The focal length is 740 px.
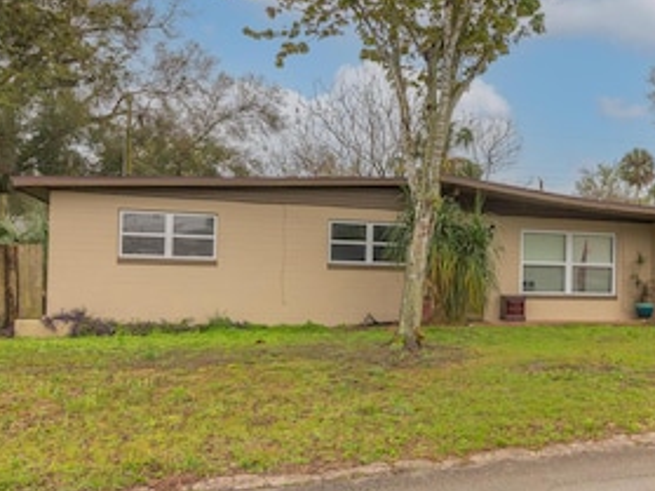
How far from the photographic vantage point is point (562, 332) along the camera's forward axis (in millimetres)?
12946

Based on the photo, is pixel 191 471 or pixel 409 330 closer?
pixel 191 471

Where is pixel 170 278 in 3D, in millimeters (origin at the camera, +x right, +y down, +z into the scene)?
(-2829, 668, 14686)

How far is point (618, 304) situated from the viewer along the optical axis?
53.0ft

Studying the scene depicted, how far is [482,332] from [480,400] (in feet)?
19.7

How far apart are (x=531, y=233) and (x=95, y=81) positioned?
14.4 metres

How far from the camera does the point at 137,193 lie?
1469 centimetres

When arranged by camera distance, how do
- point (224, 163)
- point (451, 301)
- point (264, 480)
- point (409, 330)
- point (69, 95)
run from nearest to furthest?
point (264, 480)
point (409, 330)
point (451, 301)
point (69, 95)
point (224, 163)

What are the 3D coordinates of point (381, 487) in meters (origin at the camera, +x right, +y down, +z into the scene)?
(0.36, 1.59, 4.75)

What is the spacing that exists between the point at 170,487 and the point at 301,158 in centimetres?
2674

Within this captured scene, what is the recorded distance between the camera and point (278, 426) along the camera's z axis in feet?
20.4

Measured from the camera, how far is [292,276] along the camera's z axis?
14963 millimetres

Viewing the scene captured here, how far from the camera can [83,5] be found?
22035mm

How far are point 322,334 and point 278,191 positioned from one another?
3283mm

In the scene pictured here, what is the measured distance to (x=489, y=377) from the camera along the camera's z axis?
26.5ft

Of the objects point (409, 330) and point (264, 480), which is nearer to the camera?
point (264, 480)

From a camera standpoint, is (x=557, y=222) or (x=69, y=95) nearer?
(x=557, y=222)

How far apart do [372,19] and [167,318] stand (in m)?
6.97

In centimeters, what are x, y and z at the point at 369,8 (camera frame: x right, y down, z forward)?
(65, -320, 1050)

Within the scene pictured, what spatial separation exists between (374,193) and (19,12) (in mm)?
11310

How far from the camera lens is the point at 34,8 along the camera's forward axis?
21030 millimetres

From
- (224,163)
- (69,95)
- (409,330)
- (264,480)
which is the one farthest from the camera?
(224,163)

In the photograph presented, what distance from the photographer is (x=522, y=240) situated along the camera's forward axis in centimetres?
1582
